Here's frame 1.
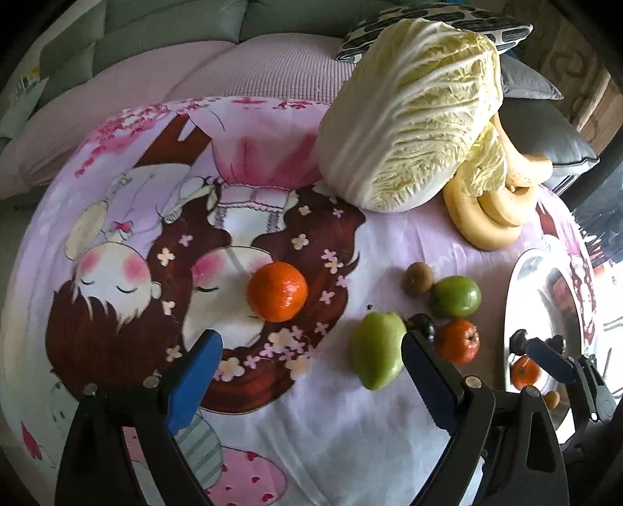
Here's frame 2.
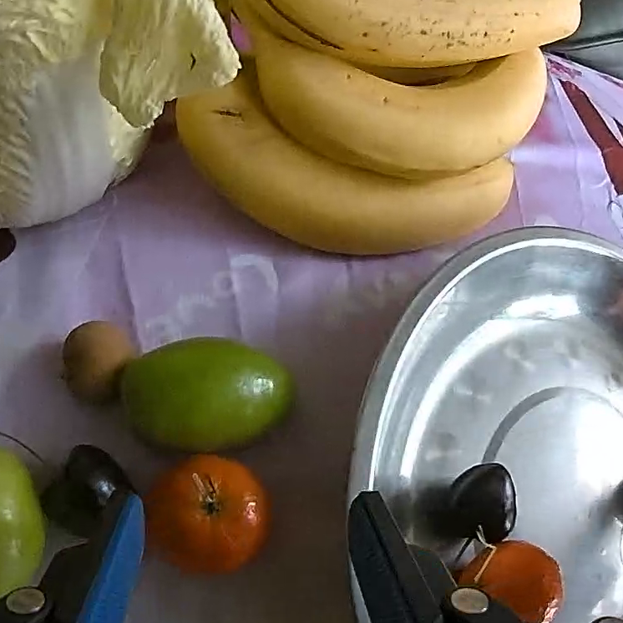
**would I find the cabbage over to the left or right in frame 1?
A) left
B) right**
B)

